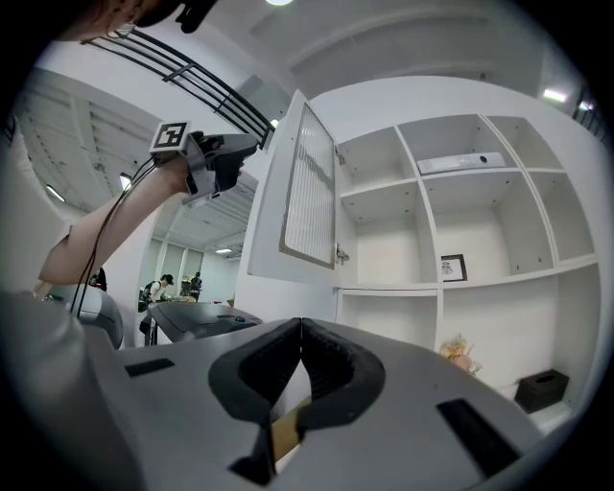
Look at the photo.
Does the camera see the white ribbed-panel cabinet door at (302, 187) from a shorter distance than the point at (363, 163)?
Yes.

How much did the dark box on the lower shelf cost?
I can't tell from the photo.

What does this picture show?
It shows a gripper's view of a white shelf unit with one door open, with a person's arm and another gripper-like device off to the left.

How far does the white open-shelf cabinet at (429, 230) lie from the point of view of this shot?
12.8in.

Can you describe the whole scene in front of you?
A black-jawed gripper is at the bottom of the view, facing a white wall unit with mostly empty compartments, a small framed picture, a dark box and a few other items. On the left, a person's arm reaches up beside a dark device with a black-and-white marker on it. Behind that is a bright indoor space with black railings, ceiling lights and people in the distance.

I'd like to know the distance between the point at (375, 315) and the white ribbed-panel cabinet door at (302, 187).
22.0in.

Camera-to-point at (383, 145) range?
21.7in.

